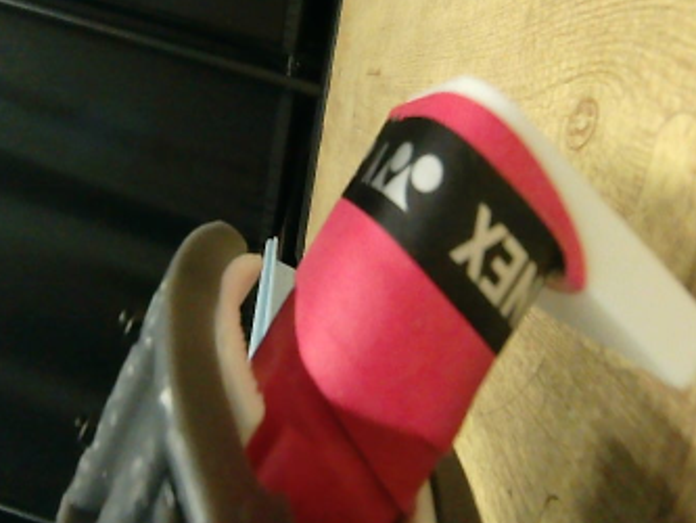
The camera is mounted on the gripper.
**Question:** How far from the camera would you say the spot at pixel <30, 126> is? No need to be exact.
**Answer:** About 0.60 m.

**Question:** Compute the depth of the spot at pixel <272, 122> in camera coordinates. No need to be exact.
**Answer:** About 0.62 m.

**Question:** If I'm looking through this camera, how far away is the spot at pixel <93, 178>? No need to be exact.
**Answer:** About 0.63 m.

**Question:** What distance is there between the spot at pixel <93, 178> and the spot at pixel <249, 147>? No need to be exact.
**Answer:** About 0.17 m.

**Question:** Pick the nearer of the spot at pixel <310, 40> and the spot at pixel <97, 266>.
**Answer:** The spot at pixel <310, 40>.

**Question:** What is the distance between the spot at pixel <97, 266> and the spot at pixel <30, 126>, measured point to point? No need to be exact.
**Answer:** About 0.18 m.

